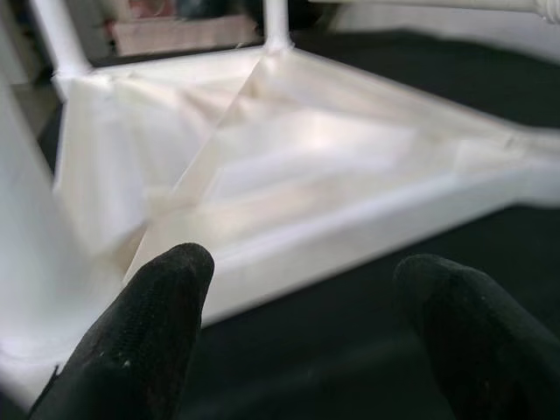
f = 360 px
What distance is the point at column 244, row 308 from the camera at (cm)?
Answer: 18.4 cm
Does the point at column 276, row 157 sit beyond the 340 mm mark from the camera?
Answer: no
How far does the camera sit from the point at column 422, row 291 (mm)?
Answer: 88 mm
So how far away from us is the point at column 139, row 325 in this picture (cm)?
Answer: 6.3 cm
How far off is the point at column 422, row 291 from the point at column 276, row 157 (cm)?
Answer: 19.1 cm
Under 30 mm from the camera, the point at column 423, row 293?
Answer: no
